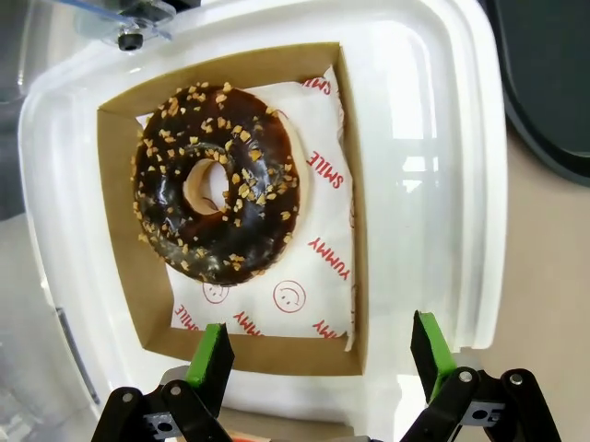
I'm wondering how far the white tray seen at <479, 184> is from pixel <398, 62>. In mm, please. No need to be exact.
Approximately 65 millimetres.
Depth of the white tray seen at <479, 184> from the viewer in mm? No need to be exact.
Approximately 124 millimetres.
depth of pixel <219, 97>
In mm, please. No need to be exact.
Approximately 132 millimetres.
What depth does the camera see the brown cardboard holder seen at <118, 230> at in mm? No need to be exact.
Approximately 165 millimetres.
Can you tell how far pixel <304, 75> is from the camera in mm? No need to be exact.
Approximately 142 millimetres.
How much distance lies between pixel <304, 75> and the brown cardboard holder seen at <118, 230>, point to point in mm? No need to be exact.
Approximately 125 millimetres.
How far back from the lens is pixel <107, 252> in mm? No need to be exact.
Approximately 209 millimetres.
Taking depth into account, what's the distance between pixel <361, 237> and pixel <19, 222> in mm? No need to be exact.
Approximately 258 millimetres.
